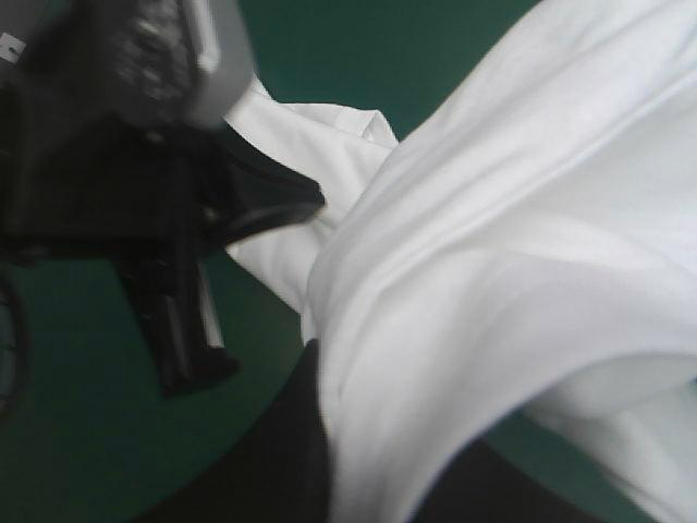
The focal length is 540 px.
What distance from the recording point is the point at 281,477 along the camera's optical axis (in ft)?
0.226

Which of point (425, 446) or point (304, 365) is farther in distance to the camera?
point (304, 365)

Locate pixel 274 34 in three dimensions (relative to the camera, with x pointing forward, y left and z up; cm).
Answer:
(43.4, 5.8, 16.2)

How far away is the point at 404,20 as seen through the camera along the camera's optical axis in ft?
1.241

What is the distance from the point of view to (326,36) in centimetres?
41.0

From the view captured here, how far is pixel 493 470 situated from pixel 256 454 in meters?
0.032

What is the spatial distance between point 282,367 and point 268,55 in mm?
244

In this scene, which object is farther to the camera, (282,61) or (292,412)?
(282,61)

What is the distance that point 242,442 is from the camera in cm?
7.9

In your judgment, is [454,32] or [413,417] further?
[454,32]

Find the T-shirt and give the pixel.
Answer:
(512,218)

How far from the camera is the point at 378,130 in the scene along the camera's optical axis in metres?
0.357

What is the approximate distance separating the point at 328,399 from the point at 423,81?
0.980ft

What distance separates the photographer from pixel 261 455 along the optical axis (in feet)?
0.245

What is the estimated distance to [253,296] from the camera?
372mm

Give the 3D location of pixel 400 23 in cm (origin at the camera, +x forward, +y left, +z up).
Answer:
(38.0, -3.7, 14.9)

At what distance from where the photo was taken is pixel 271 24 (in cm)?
44.0

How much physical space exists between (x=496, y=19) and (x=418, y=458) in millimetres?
329
